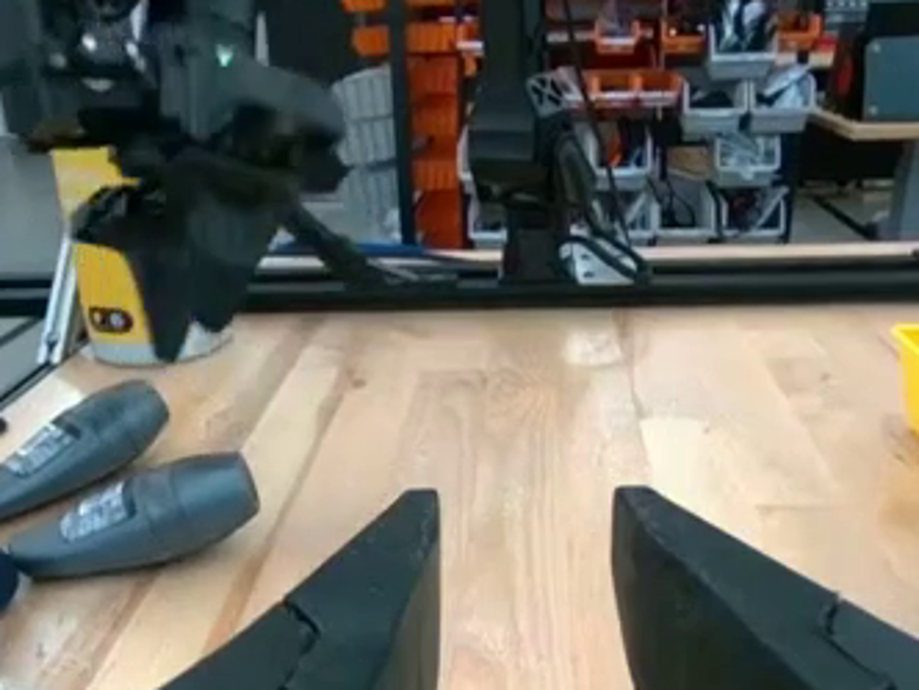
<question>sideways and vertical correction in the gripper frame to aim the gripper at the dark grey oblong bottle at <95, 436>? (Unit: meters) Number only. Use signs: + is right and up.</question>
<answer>-0.194, -0.146</answer>
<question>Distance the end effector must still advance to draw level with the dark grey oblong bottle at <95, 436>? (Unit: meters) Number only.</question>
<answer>0.340</answer>
